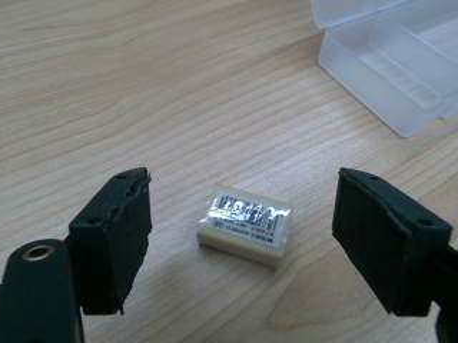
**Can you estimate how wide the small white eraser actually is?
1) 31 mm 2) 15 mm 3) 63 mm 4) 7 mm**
1)

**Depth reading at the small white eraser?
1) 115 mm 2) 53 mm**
1)

